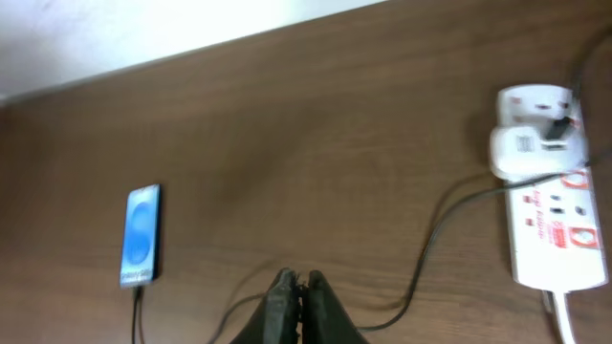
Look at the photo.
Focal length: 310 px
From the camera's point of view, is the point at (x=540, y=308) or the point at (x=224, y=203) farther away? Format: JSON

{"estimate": "point at (x=224, y=203)"}

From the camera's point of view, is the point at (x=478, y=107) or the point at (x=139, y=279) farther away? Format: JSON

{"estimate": "point at (x=139, y=279)"}

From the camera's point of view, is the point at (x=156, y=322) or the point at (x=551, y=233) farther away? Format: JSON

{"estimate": "point at (x=156, y=322)"}

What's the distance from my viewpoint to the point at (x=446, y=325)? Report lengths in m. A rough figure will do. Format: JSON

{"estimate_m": 0.32}

